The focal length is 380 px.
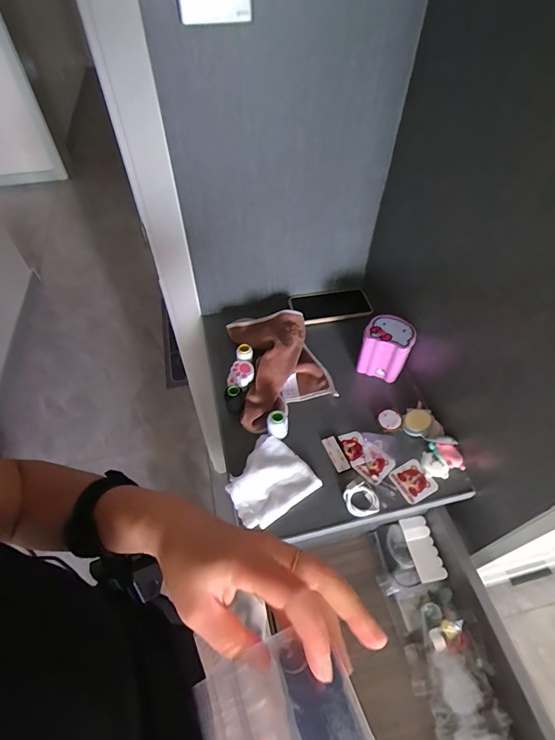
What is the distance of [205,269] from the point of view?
27.34 inches

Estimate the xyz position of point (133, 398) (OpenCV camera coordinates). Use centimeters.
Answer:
(-51.3, 10.2, 136.1)

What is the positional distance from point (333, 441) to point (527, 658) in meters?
0.940

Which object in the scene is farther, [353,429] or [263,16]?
[353,429]

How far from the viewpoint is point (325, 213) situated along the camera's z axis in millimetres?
650

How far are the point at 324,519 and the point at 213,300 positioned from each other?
1.478ft

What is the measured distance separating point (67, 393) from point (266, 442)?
0.987 metres

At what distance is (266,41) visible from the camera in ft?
1.488

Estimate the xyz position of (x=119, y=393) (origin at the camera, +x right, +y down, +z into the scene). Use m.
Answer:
(-0.560, 0.085, 1.354)

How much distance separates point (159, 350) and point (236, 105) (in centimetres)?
108.2

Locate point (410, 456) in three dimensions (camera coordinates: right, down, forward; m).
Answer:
(0.204, 0.133, 0.588)

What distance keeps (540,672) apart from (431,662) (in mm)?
741

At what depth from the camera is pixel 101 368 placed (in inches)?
53.84

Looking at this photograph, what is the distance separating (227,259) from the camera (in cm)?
68.4

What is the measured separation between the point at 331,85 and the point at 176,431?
1.075 meters

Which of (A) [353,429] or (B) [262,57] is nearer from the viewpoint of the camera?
(B) [262,57]

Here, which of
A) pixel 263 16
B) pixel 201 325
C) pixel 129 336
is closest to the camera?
pixel 263 16

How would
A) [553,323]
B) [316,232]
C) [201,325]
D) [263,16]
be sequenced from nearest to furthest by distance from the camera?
1. [553,323]
2. [263,16]
3. [316,232]
4. [201,325]

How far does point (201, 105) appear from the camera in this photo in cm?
49.1

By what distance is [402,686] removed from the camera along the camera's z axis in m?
0.523

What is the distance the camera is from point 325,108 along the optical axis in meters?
0.524

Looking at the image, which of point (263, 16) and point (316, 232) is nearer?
point (263, 16)

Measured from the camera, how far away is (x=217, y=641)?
0.223 meters
